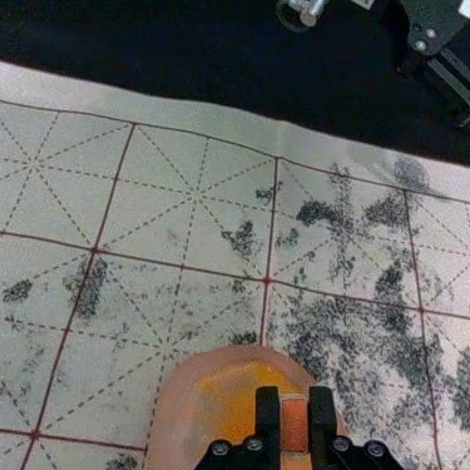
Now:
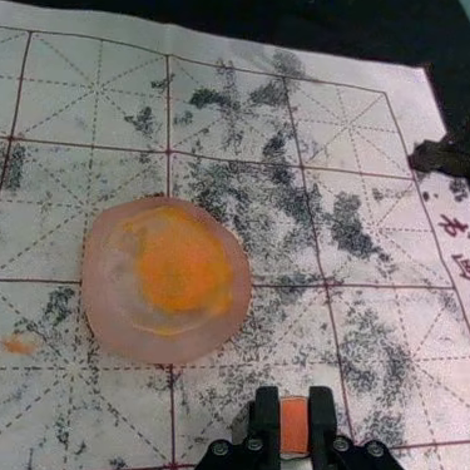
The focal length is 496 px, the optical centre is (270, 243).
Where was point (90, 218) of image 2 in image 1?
[168, 362]
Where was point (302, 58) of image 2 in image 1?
[427, 167]
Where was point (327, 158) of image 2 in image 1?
[452, 300]
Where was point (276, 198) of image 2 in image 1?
[388, 351]
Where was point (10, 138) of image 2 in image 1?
[93, 250]
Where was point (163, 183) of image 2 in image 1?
[257, 321]
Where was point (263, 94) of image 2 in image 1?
[381, 211]
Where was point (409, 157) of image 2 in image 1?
out of view
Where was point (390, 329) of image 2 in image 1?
out of view
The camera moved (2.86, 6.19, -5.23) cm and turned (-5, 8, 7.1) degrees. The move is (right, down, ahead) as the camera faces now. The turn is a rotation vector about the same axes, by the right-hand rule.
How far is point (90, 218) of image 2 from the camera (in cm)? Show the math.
Match in image 1: (168, 362)
Lens distortion: small
Corrected for the turn = (168, 362) rotated by (5, -8, -7.1) degrees = (109, 337)
Shift in y = 337 - 218 = 119 px
Pixels from centre = 337 - 243 = 94 px
Depth = (focal length * move down - pixels from centre * move ahead) / shift = (496 * 6.19 - 94 * (-5.23)) / 119 = (3070.24 - (-491.62)) / 119 = 3561.86 / 119 = 29.9 cm
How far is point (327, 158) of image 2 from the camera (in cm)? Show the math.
Match in image 1: (452, 300)
Lens distortion: small
Corrected for the turn = (452, 300) rotated by (5, -8, -7.1) degrees = (379, 237)
Shift in y = 237 - 158 = 79 px
Pixels from centre = 237 - 243 = -6 px
Depth = (focal length * move down - pixels from centre * move ahead) / shift = (496 * 6.19 - (-6) * (-5.23)) / 79 = (3070.24 - 31.38) / 79 = 3038.86 / 79 = 38.5 cm
